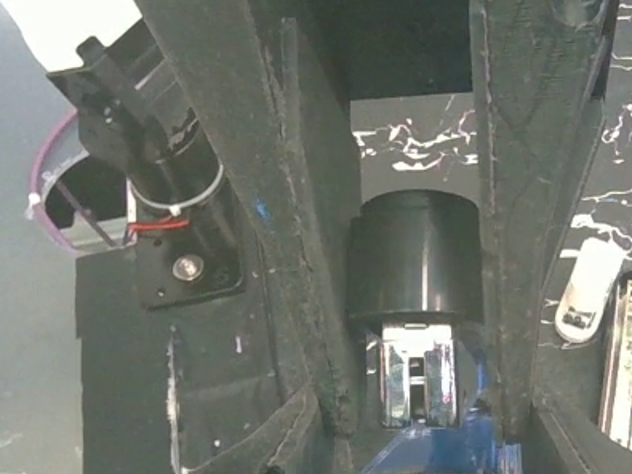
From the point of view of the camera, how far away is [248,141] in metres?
0.113

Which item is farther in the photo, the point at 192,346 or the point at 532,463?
the point at 192,346

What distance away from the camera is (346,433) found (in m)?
0.127

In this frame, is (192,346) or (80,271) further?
(80,271)

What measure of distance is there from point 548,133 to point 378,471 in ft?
0.216

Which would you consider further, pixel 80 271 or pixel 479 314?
pixel 80 271

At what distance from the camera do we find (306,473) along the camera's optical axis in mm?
112

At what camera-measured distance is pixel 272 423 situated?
118 millimetres

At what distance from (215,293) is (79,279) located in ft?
0.319

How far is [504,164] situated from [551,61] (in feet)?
0.053

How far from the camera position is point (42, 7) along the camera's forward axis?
387 mm

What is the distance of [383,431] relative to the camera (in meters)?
0.124

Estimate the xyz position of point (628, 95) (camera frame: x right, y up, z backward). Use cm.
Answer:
(24.4, 11.2, -51.9)

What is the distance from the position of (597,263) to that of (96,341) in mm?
323

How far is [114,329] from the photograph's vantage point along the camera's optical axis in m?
0.479

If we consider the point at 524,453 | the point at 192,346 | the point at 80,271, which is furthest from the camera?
the point at 80,271

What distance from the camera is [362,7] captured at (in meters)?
0.136

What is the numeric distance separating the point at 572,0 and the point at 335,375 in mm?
73

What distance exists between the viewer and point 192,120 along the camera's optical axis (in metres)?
0.443

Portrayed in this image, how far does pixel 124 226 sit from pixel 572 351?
1.071ft

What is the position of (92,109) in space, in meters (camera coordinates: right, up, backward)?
(-0.123, 0.071, -0.422)

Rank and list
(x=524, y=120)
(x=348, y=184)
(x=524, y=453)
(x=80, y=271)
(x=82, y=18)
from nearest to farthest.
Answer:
(x=524, y=120) → (x=524, y=453) → (x=348, y=184) → (x=82, y=18) → (x=80, y=271)

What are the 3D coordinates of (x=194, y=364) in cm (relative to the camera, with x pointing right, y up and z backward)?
(-7.5, -8.2, -45.7)
